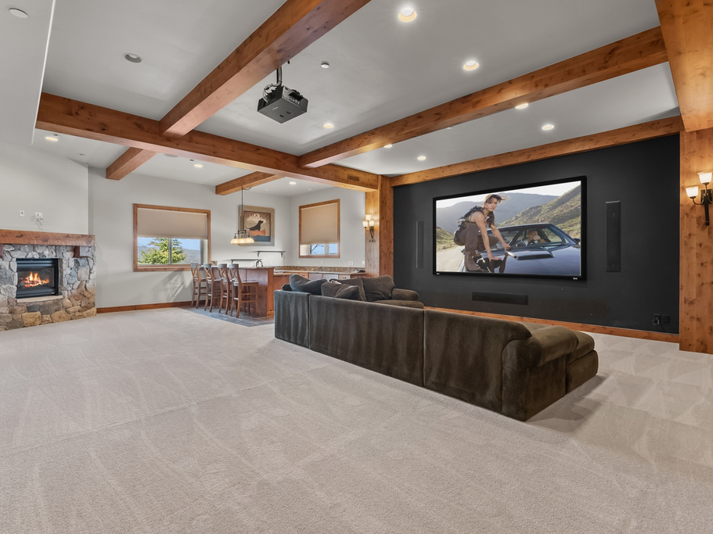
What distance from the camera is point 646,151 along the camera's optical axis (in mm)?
5116

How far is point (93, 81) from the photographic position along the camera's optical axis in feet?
12.3

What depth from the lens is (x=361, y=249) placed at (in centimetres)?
875

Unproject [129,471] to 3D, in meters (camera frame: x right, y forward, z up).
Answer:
(-1.16, 1.88, -1.05)

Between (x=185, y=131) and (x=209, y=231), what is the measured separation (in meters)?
4.81

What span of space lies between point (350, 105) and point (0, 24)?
3.07m

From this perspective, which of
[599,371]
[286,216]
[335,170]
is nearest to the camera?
[599,371]

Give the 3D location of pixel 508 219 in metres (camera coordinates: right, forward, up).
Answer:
(2.65, 6.50, 0.84)

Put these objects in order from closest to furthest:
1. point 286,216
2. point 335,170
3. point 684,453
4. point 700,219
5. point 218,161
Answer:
point 684,453
point 700,219
point 218,161
point 335,170
point 286,216

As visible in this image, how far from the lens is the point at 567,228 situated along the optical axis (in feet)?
19.1

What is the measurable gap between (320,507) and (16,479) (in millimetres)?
1532

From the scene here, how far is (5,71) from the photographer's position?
2760 millimetres

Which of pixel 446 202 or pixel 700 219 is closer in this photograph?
pixel 700 219

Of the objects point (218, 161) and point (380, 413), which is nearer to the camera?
point (380, 413)

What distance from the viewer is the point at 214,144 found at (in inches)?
214

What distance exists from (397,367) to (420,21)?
284cm

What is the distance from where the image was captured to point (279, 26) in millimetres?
2681

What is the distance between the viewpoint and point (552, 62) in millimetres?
3507

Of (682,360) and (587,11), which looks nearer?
(587,11)

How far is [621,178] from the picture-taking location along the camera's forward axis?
5348mm

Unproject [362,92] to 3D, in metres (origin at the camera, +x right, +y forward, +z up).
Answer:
(0.07, 4.08, 1.93)

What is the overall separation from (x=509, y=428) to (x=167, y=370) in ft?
10.2

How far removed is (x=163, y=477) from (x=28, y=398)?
1.93 meters
